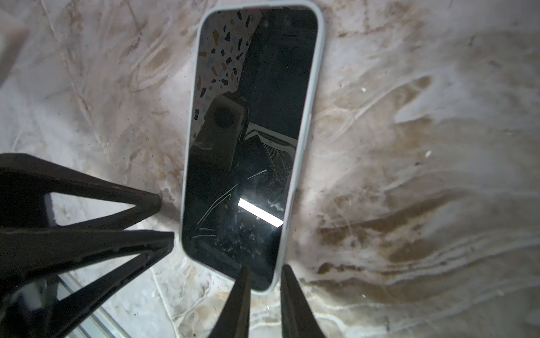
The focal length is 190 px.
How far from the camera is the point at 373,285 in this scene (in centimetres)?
9.8

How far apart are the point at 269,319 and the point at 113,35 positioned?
9.25 inches

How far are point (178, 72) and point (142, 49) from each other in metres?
0.041

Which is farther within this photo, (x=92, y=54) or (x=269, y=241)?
(x=92, y=54)

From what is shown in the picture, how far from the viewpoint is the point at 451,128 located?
0.270ft

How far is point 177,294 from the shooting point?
0.498 feet

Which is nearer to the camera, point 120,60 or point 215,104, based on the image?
point 215,104

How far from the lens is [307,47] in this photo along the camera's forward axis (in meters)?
0.098

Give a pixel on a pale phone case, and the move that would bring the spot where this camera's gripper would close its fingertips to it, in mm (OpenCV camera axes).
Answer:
[306, 122], offset (23, -73, 8)

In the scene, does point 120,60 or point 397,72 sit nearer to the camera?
point 397,72

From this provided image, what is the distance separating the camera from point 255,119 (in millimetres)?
112

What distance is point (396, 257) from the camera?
0.094 meters

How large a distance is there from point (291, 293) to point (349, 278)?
0.155ft

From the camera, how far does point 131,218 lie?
0.139m

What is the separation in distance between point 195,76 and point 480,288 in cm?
18.3

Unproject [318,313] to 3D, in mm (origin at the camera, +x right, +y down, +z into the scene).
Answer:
(30, 80, 110)

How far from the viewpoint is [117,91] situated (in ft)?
0.522

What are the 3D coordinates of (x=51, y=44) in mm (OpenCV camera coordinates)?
(-217, -116, 190)
